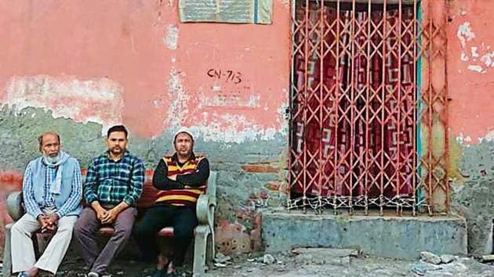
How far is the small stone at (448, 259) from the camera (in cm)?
613.7
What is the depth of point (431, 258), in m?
6.164
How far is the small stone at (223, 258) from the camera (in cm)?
639.1
